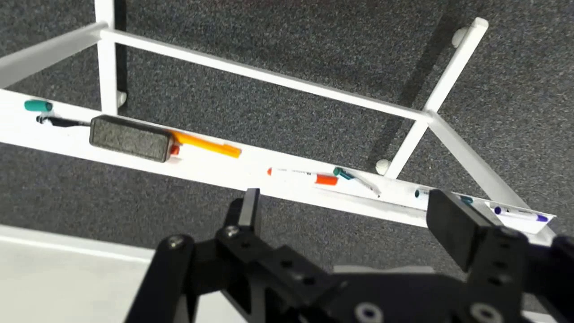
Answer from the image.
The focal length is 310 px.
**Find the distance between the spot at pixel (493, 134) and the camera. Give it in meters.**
about 1.472 m

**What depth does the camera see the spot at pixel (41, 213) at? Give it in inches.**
about 67.3 in

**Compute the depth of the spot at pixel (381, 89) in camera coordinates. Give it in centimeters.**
about 132.4 cm

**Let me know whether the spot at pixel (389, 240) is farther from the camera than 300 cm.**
no

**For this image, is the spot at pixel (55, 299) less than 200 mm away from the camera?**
no

